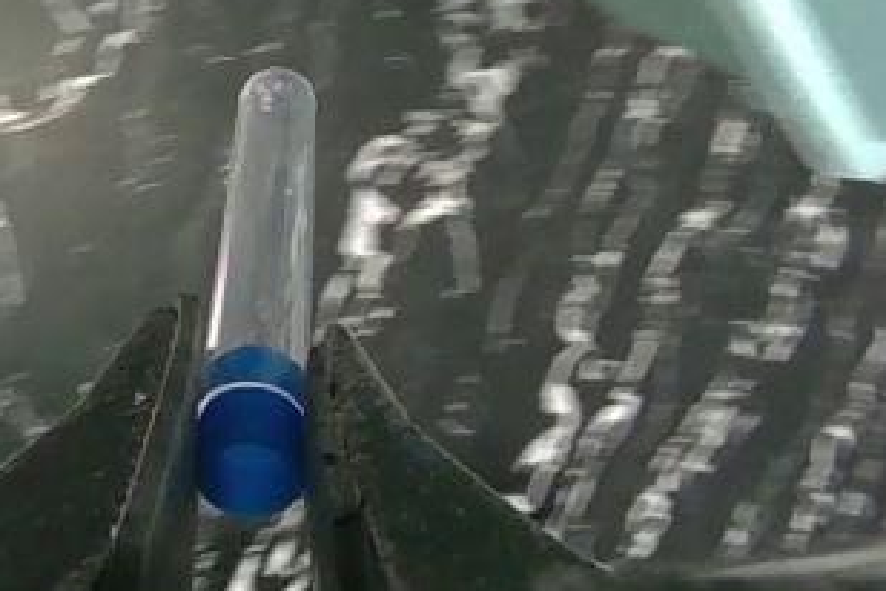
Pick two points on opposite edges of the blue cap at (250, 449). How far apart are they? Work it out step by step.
Real size ≈ 1.8 cm
Endpoints: (250, 348), (250, 517)
Apparent size = 517 - 348 = 169 px
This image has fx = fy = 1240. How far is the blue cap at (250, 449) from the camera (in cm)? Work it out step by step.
Distance = focal length × real size / apparent size = 1240 × 1.8 / 169 = 13.2 cm
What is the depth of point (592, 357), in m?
0.562
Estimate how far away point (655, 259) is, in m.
0.560
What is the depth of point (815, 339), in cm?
66.6
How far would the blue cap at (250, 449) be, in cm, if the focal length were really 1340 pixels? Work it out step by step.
Distance = focal length × real size / apparent size = 1340 × 1.8 / 169 = 14.3 cm
